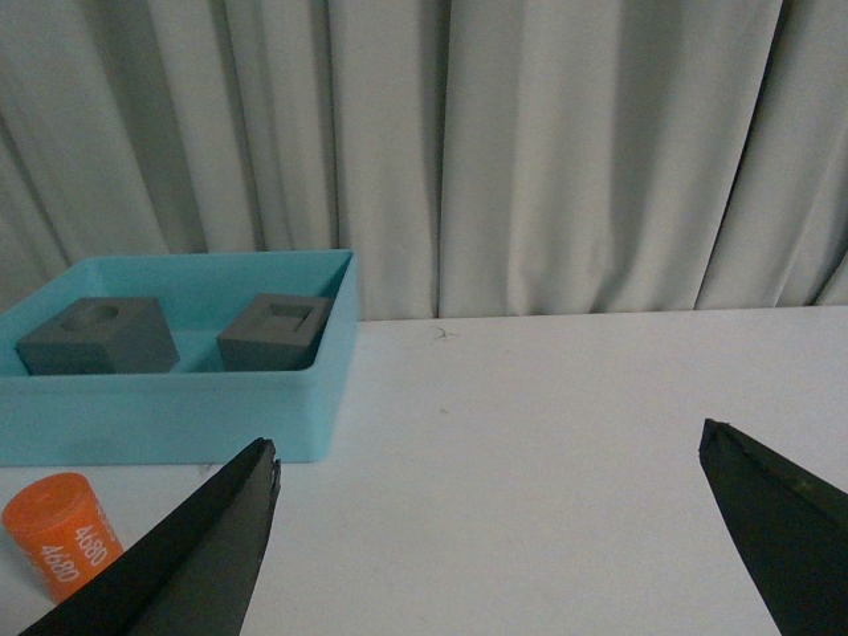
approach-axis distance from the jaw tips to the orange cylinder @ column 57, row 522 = 13.9 centimetres
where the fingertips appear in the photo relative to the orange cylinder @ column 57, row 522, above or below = Above
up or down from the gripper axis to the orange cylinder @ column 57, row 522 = Down
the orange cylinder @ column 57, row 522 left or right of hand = Left
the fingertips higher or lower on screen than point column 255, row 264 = Lower
